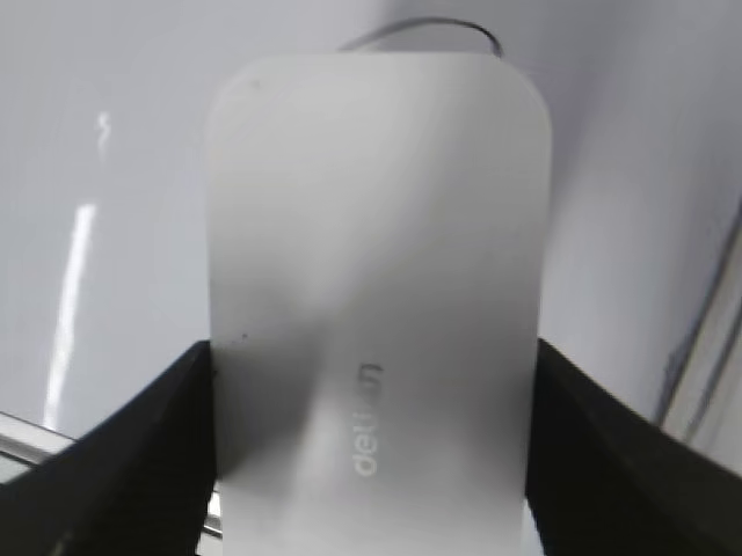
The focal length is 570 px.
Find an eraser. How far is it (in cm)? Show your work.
Position in the image: (371, 254)
Opposite edges: (210, 302), (538, 302)
Apparent size = 538 - 210 = 328 px
True size ≈ 6.1 cm
Depth = focal length · true size / apparent size = 570 · 6.1 / 328 = 10.6 cm
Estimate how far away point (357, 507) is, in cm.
11.3
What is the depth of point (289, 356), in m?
0.108
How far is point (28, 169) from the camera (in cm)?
23.8
